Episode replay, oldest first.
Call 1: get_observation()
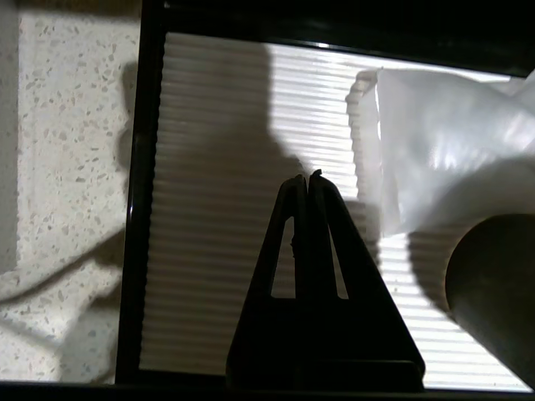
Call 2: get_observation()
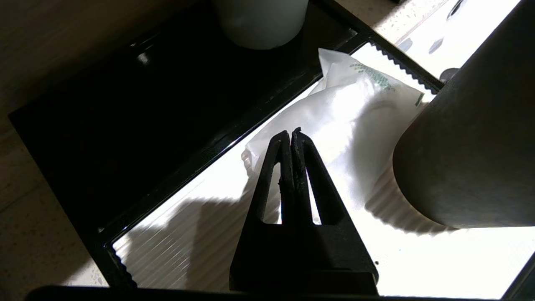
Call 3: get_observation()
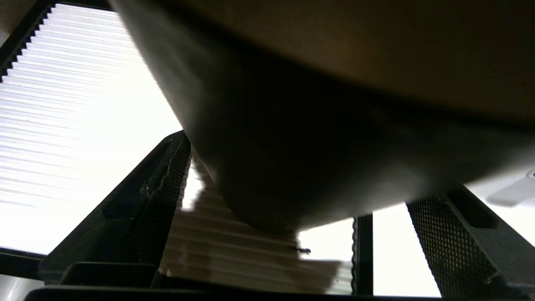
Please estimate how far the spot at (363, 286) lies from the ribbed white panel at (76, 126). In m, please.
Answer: Roughly 0.158 m.
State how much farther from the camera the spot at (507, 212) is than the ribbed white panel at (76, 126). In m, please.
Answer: Estimated 0.211 m.
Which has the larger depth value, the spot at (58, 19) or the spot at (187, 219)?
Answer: The spot at (58, 19) is deeper.
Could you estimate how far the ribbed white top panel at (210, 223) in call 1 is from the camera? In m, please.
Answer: The camera is 0.151 m from the ribbed white top panel at (210, 223) in call 1.
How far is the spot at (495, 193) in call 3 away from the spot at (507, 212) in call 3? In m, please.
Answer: It comes to 0.045 m.
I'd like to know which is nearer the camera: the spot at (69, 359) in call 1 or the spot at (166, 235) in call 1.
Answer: The closer one is the spot at (166, 235) in call 1.
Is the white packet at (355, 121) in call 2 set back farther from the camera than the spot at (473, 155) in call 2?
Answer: Yes
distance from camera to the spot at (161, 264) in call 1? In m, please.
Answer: About 0.152 m from the camera.
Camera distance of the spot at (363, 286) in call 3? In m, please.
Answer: It's roughly 0.115 m from the lens.
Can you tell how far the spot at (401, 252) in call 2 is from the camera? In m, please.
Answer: It's about 0.132 m away.
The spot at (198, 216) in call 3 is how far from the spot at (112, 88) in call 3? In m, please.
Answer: Somewhere around 0.088 m.
